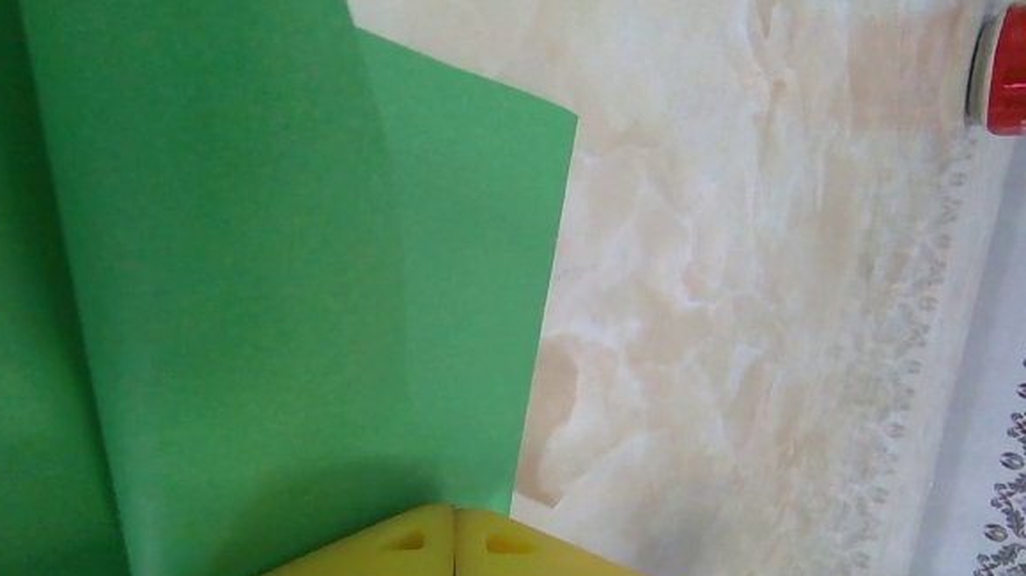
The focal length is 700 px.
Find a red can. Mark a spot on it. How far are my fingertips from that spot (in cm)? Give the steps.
Where the fingertips would meet: at (455, 544), depth ≈ 9.4 cm
Red can: at (998, 84), depth ≈ 34.1 cm
Ahead = object depth - fingertip depth = 34.1 - 9.4 = 24.7 cm
Right of the fingertips ≈ 27.1 cm
Down from the fingertips ≈ -13.6 cm
Total distance = √(ahead² + right² + down²) = √(24.7² + 27.1² + (-13.6)²) = 39.1 cm
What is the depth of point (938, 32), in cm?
28.2
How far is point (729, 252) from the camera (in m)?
0.16
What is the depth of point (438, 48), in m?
0.08
